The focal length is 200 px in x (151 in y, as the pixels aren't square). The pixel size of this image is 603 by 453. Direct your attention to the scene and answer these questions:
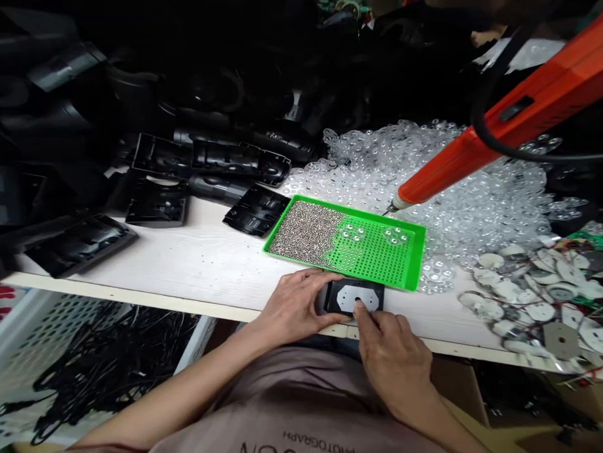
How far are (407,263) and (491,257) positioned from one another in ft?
0.445

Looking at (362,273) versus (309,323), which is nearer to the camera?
(309,323)

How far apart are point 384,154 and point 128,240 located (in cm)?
47.3

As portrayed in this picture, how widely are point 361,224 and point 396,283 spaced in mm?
144

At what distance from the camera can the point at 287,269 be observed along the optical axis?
1.108 feet

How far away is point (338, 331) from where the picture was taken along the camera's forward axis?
11.33 inches

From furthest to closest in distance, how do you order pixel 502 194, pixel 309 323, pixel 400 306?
pixel 502 194
pixel 400 306
pixel 309 323

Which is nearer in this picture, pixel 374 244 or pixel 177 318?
pixel 374 244

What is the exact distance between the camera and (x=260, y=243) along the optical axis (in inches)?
13.96

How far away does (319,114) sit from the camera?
37.3cm

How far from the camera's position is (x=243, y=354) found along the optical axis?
9.21 inches

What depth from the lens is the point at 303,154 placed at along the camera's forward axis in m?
0.384

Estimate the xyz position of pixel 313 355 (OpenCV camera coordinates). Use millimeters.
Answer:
(21, 295, 339)

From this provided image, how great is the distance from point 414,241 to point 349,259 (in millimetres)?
132

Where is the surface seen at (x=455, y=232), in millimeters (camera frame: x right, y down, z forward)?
(267, 15, 330)

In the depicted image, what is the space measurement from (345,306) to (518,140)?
28.0 centimetres

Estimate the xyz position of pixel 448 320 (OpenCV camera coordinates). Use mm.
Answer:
(240, 203, 307)

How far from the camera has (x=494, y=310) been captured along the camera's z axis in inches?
11.34

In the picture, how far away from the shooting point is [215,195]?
36.0 centimetres

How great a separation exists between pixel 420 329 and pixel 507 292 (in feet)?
0.522

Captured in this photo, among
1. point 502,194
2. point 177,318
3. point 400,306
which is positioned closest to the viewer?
point 400,306

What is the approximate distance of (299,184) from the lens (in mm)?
395
